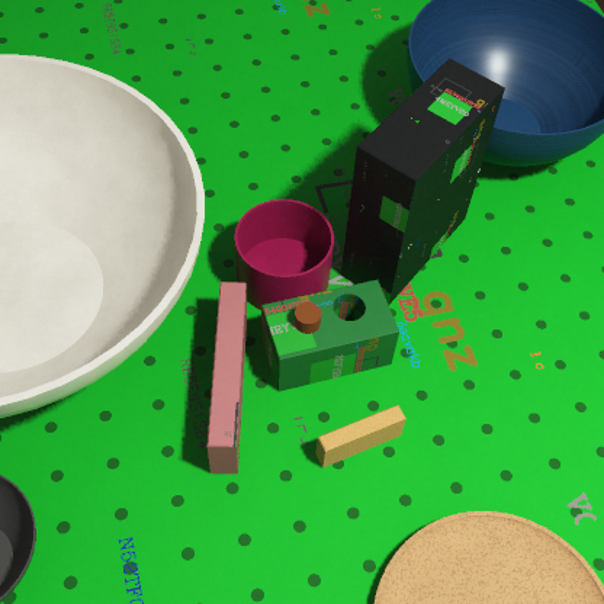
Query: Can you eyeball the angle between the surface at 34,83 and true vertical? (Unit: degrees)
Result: approx. 21 degrees
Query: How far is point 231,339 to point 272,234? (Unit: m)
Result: approx. 0.11 meters
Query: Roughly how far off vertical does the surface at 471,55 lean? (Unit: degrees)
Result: approx. 44 degrees
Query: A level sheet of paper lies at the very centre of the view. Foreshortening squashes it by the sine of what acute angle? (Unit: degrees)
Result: approx. 55 degrees
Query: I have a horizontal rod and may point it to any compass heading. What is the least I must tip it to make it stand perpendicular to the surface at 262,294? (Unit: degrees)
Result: approx. 1 degree
